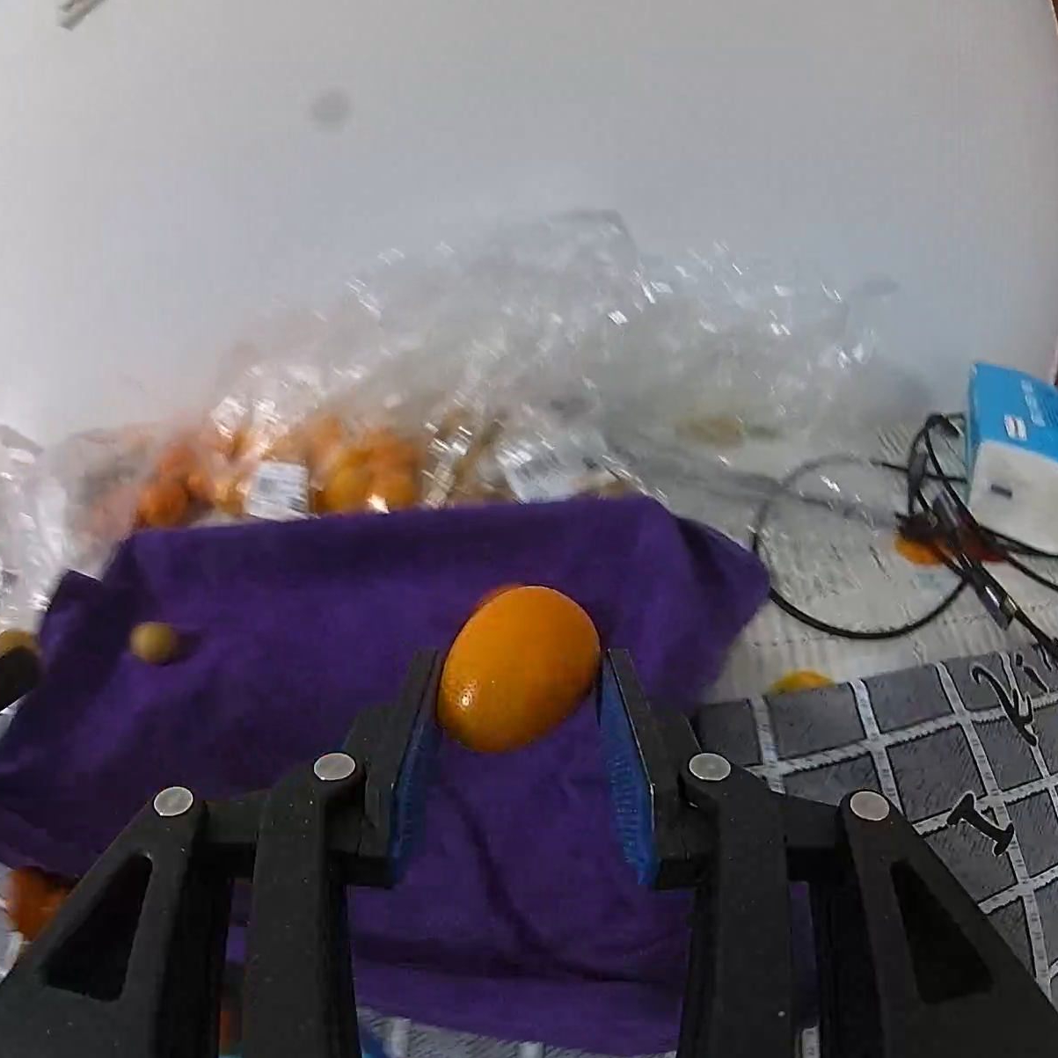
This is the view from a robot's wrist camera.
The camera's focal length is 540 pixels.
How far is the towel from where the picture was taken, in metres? 0.136
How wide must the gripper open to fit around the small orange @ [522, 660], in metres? 0.029
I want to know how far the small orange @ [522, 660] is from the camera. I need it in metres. 0.104
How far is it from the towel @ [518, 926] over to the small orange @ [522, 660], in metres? 0.104
